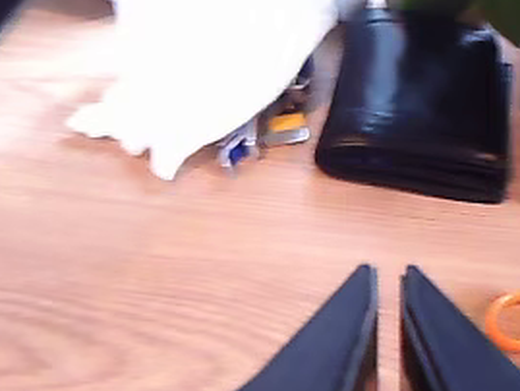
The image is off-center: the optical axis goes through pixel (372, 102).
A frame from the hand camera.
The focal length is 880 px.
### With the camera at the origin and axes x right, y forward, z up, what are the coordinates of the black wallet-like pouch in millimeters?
(23, 440, 0)

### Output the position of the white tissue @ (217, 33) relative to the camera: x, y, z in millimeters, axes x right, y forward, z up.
(-77, 432, 34)

